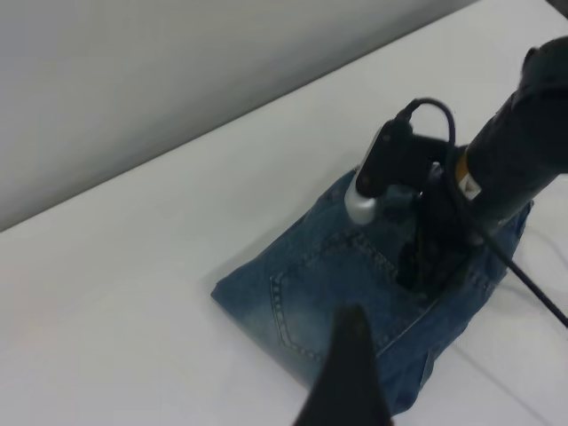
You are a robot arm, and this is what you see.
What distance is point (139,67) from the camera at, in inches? Around 20.5 inches.
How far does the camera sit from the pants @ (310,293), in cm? Roughly 49.7 centimeters.
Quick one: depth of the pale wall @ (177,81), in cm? It's roughly 56.9 centimeters from the lens.
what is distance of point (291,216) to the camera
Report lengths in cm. Roughly 56.8 centimeters.
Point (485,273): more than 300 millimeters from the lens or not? Yes
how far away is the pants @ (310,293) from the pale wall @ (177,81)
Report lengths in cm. Best guess: 26.2 centimeters.
